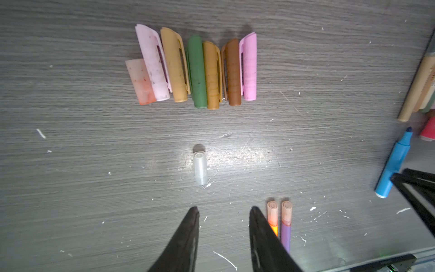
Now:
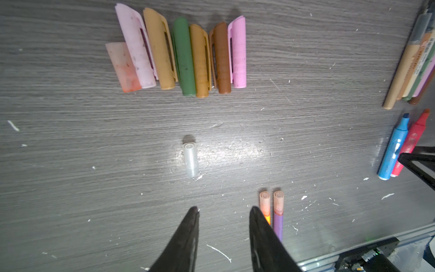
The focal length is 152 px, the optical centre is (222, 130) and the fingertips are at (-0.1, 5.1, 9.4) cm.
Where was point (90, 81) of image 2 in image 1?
[110, 93]
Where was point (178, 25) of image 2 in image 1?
[192, 42]
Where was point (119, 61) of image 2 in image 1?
[137, 76]
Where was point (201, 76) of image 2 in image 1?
[213, 89]
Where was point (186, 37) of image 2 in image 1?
[200, 53]
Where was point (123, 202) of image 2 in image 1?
[135, 206]
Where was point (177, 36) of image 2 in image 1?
[191, 52]
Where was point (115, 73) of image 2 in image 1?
[132, 86]
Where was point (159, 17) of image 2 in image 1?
[175, 35]
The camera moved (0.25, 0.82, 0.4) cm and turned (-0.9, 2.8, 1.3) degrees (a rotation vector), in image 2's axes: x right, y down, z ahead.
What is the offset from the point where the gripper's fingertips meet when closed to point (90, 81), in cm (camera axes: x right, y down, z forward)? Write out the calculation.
In image 1: (110, 93)
Lens distortion: small
Corrected for the turn = (110, 93) rotated by (0.9, -2.8, -1.3) degrees = (97, 92)
Shift in y = 92 - 81 = 11 px
Pixels from centre = 92 - 130 = -38 px
Depth = (focal length * move down - pixels from centre * move ahead) / shift = (152 * 0.82 - (-38) * 0.4) / 11 = (124.64 - (-15.2)) / 11 = 139.84 / 11 = 12.7 cm
Right of the camera ~ -11.1 cm
Down from the camera ~ -3.8 cm
From the fingertips = (right, down, depth) - fingertips = (-11.1, -3.8, 12.7) - (-0.1, 5.1, 9.4) = (-11.0, -8.9, 3.3) cm
Between the fingers? no
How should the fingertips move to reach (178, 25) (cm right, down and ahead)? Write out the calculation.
In image 1: (192, 42)
Lens distortion: small
Corrected for the turn = (192, 42) rotated by (0.9, -2.8, -1.3) degrees = (182, 39)
Shift in y = 39 - 25 = 14 px
Pixels from centre = 39 - 130 = -91 px
Depth = (focal length * move down - pixels from centre * move ahead) / shift = (152 * 0.82 - (-91) * 0.4) / 14 = (124.64 - (-36.4)) / 14 = 161.04 / 14 = 11.5 cm
Right of the camera ~ -3.4 cm
Down from the camera ~ -7.4 cm
From the fingertips = (right, down, depth) - fingertips = (-3.4, -7.4, 11.5) - (-0.1, 5.1, 9.4) = (-3.3, -12.5, 2.1) cm
Between the fingers? no
